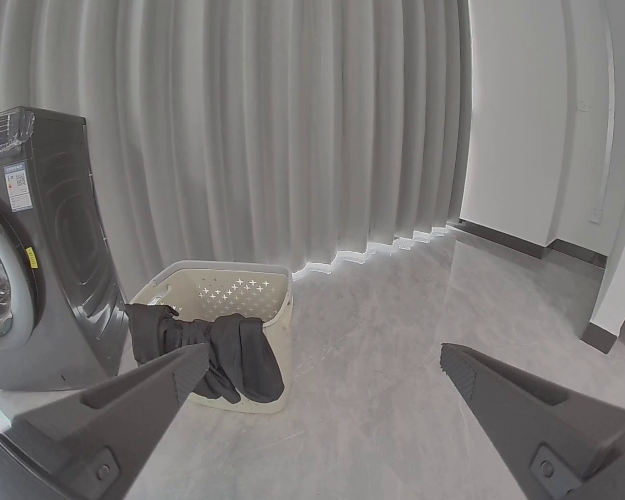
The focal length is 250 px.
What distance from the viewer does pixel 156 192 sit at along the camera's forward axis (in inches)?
34.85

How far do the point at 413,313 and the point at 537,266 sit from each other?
101.7 centimetres

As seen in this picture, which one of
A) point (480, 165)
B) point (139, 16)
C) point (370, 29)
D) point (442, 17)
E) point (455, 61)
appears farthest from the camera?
point (480, 165)

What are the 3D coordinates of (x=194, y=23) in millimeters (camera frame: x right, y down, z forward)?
(-466, -845, 680)

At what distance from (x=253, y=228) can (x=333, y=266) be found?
0.528 metres

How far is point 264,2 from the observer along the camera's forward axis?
74.8 centimetres

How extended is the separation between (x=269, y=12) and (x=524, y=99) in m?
1.598

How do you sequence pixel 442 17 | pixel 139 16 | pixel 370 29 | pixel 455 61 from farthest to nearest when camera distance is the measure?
pixel 455 61 → pixel 442 17 → pixel 370 29 → pixel 139 16

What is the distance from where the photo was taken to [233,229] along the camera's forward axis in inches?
44.79

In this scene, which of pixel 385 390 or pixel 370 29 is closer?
pixel 385 390

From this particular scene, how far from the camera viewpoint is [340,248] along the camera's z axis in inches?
58.34

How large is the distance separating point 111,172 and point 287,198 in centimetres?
76.0

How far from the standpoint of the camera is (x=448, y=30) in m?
1.170

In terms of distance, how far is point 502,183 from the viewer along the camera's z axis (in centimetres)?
145.9

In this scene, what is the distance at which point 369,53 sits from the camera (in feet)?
3.319

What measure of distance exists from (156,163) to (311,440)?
3.442ft

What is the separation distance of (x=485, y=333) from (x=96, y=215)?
154.6 centimetres

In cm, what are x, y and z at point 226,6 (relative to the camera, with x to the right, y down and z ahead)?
(-36.4, -96.5, 70.8)

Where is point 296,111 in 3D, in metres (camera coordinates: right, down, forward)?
(-0.074, -0.599, 0.999)

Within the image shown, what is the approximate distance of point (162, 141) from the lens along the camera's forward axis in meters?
0.856

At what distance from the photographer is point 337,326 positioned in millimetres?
980

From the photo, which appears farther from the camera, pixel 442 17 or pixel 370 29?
pixel 442 17
